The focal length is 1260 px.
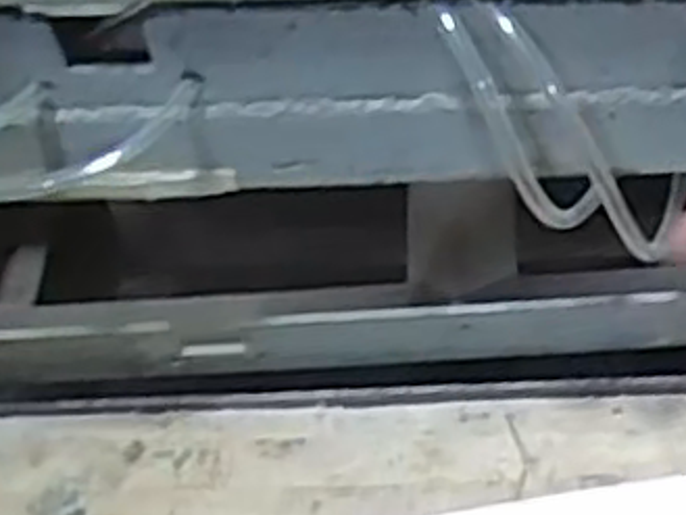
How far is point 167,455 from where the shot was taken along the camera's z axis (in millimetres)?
969

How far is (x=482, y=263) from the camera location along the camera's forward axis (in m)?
1.027

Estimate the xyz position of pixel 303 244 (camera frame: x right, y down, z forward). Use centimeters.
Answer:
(-3.7, -1.4, 127.8)

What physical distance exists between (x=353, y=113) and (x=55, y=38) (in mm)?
168

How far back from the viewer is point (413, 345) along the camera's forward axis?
98.3cm

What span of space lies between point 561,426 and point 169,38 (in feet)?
1.420

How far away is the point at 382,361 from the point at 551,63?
37.2cm

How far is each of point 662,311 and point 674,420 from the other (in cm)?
8.3

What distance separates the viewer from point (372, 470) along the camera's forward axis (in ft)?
3.116

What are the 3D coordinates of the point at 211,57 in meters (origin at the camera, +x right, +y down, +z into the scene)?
(-0.071, -0.111, 0.708)

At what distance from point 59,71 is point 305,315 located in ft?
0.981

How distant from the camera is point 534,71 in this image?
0.698 meters

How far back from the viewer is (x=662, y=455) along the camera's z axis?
3.020ft

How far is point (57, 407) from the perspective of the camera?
1.005 m

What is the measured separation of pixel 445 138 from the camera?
0.752 m

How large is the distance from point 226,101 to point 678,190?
0.928 ft

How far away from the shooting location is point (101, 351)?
0.989m

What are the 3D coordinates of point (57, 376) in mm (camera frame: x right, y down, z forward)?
(-213, 88, 1013)
